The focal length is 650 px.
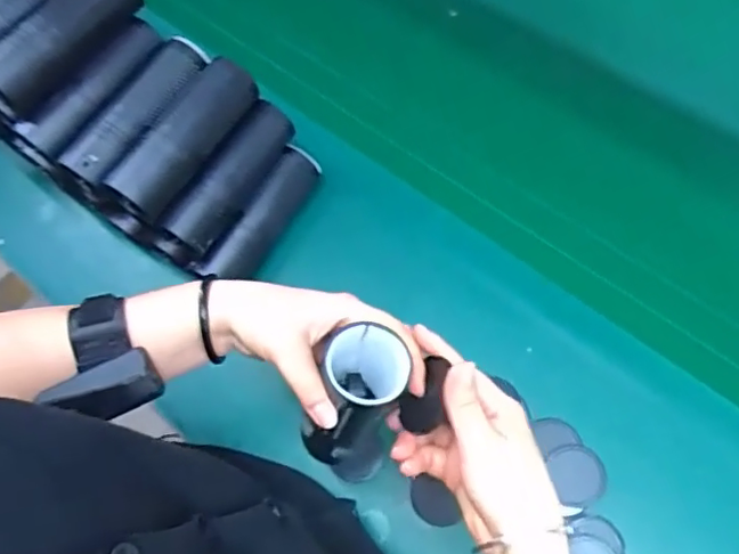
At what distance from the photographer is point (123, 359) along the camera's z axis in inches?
15.45

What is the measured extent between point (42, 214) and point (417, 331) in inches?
21.73

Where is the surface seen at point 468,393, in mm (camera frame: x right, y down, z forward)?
(57, 67, 373)

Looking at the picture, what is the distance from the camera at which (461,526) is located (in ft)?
1.823

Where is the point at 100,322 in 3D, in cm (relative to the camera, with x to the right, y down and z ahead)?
(-17.0, 2.8, 40.9)

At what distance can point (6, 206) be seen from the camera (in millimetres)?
785

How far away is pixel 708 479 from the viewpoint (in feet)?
1.821

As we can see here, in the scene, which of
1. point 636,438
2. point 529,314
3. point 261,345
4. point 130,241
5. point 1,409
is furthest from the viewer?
point 130,241

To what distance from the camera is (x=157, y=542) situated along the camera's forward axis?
24.6cm

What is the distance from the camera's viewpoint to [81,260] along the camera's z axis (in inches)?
29.02

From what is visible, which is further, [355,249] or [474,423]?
[355,249]

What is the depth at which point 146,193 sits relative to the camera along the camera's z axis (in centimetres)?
56.9

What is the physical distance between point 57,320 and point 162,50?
0.311m

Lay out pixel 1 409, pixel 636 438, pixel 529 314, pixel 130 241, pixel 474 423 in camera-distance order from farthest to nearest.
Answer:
pixel 130 241 → pixel 529 314 → pixel 636 438 → pixel 474 423 → pixel 1 409

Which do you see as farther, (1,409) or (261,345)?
(261,345)

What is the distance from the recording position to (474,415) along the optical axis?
0.372m

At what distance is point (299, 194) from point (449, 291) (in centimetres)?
19.0

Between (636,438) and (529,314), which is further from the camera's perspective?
(529,314)

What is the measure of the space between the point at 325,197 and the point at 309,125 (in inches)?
3.60

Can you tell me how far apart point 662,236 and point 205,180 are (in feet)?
1.883

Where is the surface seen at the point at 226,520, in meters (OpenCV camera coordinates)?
(-0.066, 0.113, 0.300)

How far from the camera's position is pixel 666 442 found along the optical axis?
57.2 cm

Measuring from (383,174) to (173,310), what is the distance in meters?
0.337
